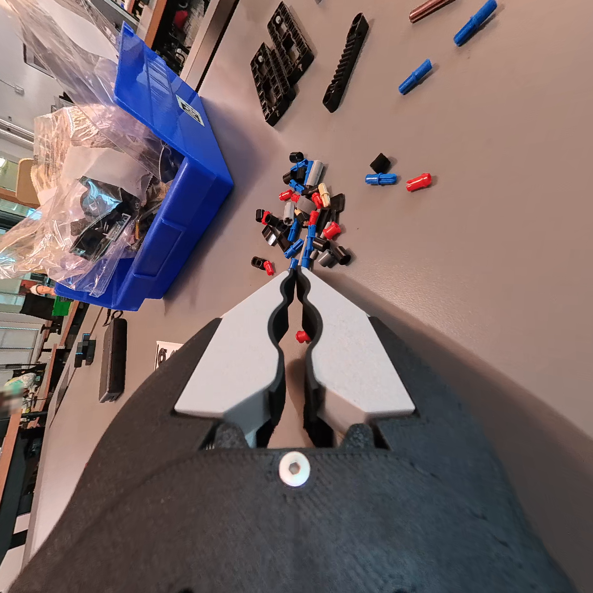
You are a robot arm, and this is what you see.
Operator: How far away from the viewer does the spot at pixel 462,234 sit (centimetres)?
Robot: 10.1 centimetres
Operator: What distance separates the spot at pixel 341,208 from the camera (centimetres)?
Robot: 14.5 centimetres
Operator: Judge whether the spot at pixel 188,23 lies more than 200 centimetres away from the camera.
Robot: Yes
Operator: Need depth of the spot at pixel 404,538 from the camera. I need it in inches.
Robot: 1.6 inches
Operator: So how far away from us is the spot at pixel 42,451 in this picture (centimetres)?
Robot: 98.5 centimetres
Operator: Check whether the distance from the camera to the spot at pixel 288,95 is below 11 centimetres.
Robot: No
